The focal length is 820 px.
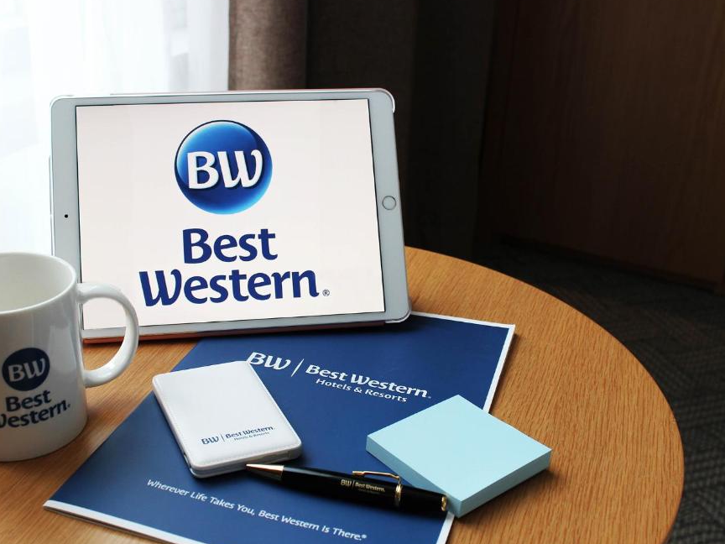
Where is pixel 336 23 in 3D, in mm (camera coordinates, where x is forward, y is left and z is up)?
(1432, 46, 433)

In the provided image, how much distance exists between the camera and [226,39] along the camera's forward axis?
4.32 feet

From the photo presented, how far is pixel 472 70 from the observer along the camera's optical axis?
1906 mm

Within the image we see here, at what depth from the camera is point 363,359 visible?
28.3 inches

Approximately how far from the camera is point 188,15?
48.7 inches

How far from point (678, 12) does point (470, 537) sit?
1.64m

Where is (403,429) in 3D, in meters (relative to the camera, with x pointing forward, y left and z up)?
(0.60, -0.03, -0.11)

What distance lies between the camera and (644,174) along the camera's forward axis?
2.02 m

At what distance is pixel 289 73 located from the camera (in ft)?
4.24

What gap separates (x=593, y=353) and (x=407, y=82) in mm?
1007

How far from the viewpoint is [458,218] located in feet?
6.73

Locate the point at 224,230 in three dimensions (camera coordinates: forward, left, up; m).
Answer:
(0.75, 0.13, 0.04)

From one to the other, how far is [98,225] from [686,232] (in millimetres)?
1658

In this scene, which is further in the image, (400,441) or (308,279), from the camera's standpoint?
(308,279)

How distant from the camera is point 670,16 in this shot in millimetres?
1853

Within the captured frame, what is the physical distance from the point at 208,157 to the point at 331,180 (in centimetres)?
12

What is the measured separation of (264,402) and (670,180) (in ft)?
5.33

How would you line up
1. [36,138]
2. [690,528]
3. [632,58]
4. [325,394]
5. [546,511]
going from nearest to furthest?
1. [546,511]
2. [325,394]
3. [36,138]
4. [690,528]
5. [632,58]

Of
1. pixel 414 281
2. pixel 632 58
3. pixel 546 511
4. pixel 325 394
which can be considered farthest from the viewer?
pixel 632 58

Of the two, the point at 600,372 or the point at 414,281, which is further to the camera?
the point at 414,281

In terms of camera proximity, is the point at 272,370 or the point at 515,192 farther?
the point at 515,192

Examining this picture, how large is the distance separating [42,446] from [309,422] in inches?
7.6

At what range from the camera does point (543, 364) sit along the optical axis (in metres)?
0.73
